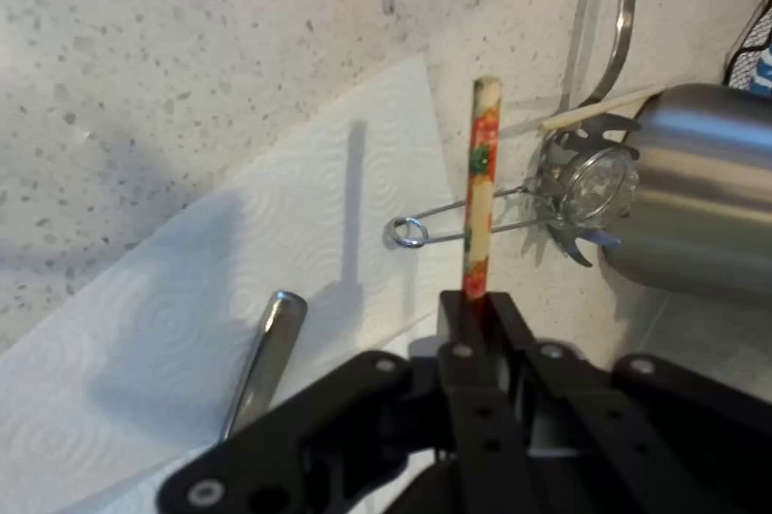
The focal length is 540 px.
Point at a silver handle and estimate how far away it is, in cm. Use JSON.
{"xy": [267, 356], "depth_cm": 21.0}
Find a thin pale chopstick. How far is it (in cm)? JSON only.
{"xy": [479, 186], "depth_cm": 15.5}
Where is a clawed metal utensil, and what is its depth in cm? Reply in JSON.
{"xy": [586, 186], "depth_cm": 29.7}
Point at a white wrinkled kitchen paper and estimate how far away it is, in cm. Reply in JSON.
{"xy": [119, 311], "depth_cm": 16.9}
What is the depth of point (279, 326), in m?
0.211
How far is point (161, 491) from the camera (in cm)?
8.3
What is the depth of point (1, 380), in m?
0.151
